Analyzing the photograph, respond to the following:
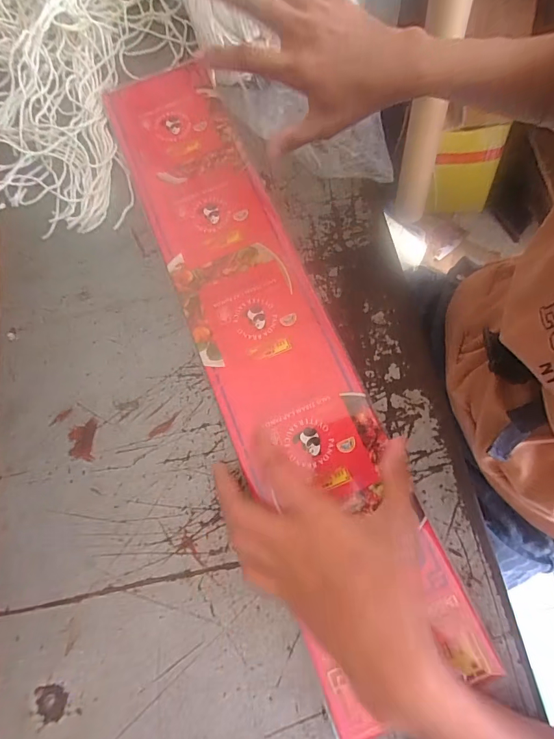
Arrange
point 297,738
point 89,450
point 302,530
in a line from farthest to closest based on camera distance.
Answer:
point 89,450, point 297,738, point 302,530

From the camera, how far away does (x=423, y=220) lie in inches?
48.26

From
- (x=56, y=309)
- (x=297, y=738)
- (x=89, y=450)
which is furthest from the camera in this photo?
(x=56, y=309)

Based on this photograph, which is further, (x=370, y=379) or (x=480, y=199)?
(x=480, y=199)

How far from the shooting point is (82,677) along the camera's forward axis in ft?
0.914

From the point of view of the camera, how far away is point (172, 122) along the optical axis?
0.383 meters

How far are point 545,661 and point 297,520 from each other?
1221mm

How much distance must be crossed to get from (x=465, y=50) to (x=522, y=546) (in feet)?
1.577

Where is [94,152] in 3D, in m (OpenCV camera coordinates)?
(-0.174, -0.208, 0.382)

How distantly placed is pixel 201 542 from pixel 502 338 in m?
0.295

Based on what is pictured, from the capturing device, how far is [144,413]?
32.1 cm

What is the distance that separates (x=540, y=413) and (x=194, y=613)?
1.030 feet

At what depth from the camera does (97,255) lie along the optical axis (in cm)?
36.2

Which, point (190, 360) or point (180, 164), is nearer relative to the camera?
point (190, 360)

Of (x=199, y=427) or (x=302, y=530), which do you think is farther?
(x=199, y=427)

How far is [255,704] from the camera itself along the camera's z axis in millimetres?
266

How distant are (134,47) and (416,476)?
0.508m

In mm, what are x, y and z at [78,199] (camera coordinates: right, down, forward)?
(-181, -156, 368)

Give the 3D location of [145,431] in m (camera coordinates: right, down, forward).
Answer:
(-0.101, 0.047, 0.317)

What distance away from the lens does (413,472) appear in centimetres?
29.4

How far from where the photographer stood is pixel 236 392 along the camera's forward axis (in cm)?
31.4

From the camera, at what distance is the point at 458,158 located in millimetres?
991

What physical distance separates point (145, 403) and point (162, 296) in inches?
3.55
